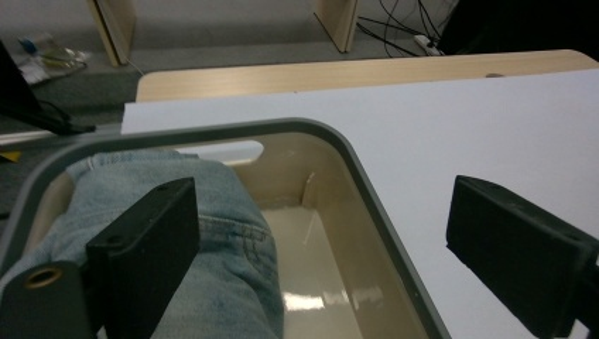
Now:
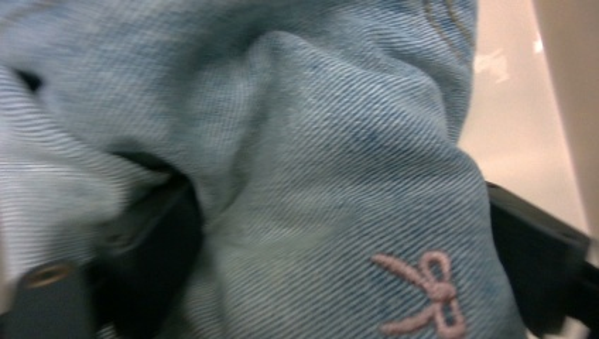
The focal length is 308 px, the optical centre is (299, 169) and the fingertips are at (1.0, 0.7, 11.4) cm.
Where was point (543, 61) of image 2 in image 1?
[351, 311]
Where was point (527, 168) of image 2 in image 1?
out of view
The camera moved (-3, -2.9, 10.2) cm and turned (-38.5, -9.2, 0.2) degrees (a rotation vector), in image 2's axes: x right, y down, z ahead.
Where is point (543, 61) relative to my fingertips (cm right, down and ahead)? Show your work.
In image 1: (351, 311)
Lens distortion: small
With the camera's turn undone = (351, 311) rotated by (38.5, 9.2, -0.2) degrees = (400, 94)
Shift in x = 400 - 543 = -143 px
Pixels from centre = 400 - 299 = 101 px
Depth = (focal length * move right - pixels from centre * move ahead) / shift = (308 * (-3) - 101 * 10.2) / (-143) = (-924 - 1030.2) / (-143) = -1954.2 / (-143) = 13.7 cm
Right of the camera = (x - centre x) * depth / focal length = (543 - 299) * 13.7 / 308 = 10.9 cm
Down from the camera = (y - centre y) * depth / focal length = (61 - 169) * 13.7 / 308 = -4.8 cm
Offset = (right, down, depth) - fingertips = (10.9, -4.8, 13.7) - (1.0, 0.7, 11.4) = (9.9, -5.5, 2.3) cm
Between the fingers? no
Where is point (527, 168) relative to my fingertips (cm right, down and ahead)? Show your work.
In image 1: out of view, so can't triangulate
Depth by eye ≈ 13.9 cm
Right of the camera = (x - centre x) * depth / focal length = (527 - 299) * 13.9 / 308 = 10.3 cm
Down from the camera = (y - centre y) * depth / focal length = (168 - 169) * 13.9 / 308 = 0.0 cm
Offset = (right, down, depth) - fingertips = (10.3, 0.0, 13.9) - (1.0, 0.7, 11.4) = (9.3, -0.7, 2.5) cm
Between the fingers? no
